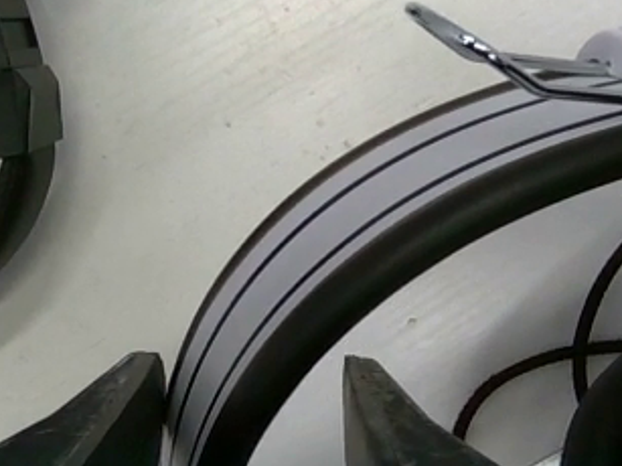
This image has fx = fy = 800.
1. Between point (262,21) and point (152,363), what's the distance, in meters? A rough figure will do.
0.17 meters
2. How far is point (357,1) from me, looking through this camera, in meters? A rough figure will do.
0.27 meters
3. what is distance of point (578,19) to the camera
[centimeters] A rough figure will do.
27 centimeters
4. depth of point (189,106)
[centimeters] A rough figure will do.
28 centimeters
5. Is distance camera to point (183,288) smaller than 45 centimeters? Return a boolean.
true
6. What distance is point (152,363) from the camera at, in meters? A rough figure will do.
0.14 meters
